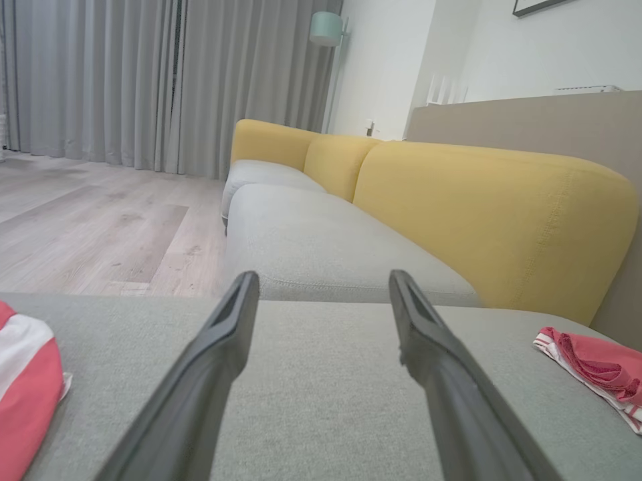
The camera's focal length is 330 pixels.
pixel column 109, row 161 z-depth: 3.24 m
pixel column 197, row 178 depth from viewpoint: 3.37 m
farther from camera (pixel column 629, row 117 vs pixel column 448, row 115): pixel column 448, row 115
